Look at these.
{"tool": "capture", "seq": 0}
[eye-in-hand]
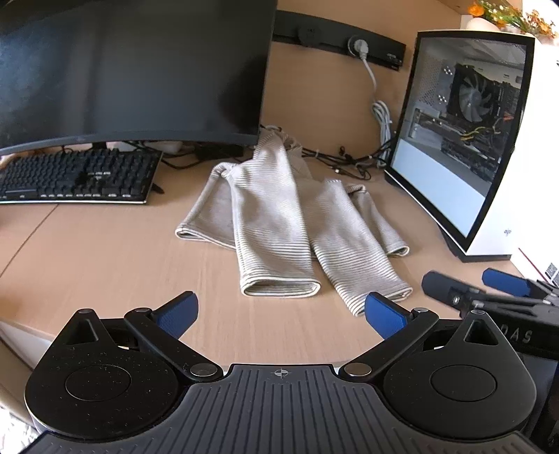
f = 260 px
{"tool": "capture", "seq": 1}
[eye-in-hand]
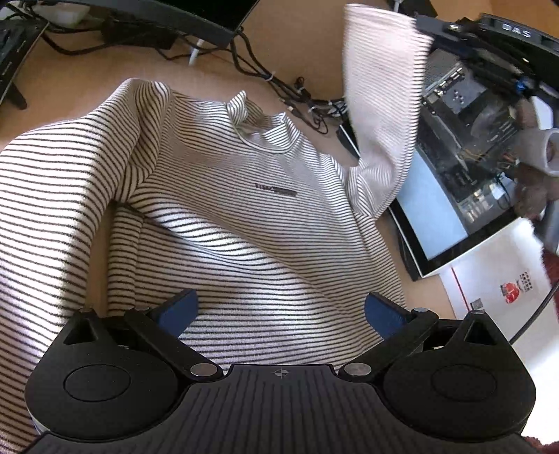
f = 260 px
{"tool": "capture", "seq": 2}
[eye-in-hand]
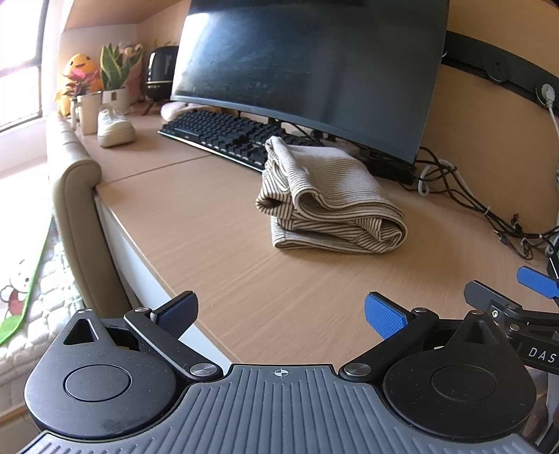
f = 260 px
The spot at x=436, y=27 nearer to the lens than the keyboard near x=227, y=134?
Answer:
yes
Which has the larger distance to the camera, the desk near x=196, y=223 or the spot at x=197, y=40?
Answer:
the spot at x=197, y=40
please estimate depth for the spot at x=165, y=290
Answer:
22.8 cm
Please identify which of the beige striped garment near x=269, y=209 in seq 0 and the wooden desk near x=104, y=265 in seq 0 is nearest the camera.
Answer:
the wooden desk
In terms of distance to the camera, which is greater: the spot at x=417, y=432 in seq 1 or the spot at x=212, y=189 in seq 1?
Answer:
the spot at x=212, y=189 in seq 1
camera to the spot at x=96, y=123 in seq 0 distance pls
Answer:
37.6 cm
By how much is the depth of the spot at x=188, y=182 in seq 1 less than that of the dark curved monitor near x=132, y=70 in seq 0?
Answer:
17.2 cm
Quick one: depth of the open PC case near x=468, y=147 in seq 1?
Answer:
34.7 cm
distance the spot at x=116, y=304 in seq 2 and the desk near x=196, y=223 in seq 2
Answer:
37.5 cm
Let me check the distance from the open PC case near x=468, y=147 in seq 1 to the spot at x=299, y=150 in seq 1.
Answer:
30.1 cm
